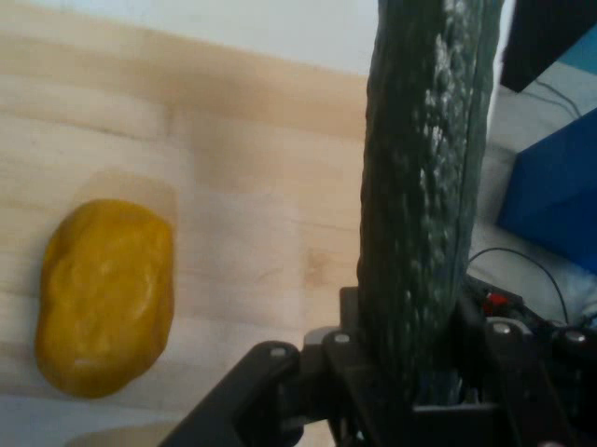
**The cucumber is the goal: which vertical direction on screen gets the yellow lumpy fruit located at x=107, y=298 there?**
Up.

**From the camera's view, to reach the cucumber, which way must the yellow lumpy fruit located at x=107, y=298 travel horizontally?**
Right.

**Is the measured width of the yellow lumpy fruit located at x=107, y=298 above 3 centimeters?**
Yes.

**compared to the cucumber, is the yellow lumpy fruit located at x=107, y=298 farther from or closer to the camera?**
Farther.

